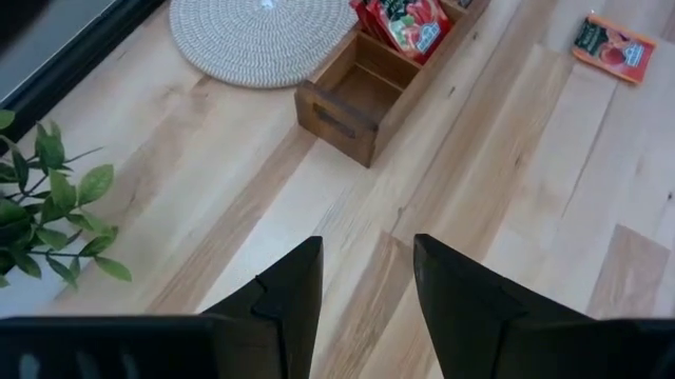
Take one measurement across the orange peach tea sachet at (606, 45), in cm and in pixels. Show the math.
Actual span ≈ 7.3 cm
Edge pixels: (579, 34), (648, 63)
Apparent span = √((648 - 579)² + (63 - 34)²) = 75 px
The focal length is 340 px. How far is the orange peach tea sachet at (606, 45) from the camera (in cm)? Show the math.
Depth = focal length × actual span / apparent span = 340 × 7.3 / 75 = 33.1 cm
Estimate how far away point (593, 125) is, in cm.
32.5
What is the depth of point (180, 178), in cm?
29.5
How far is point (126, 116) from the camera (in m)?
0.312
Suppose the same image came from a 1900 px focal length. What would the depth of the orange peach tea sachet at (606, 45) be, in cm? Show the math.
Depth = focal length × actual span / apparent span = 1900 × 7.3 / 75 = 184.9 cm
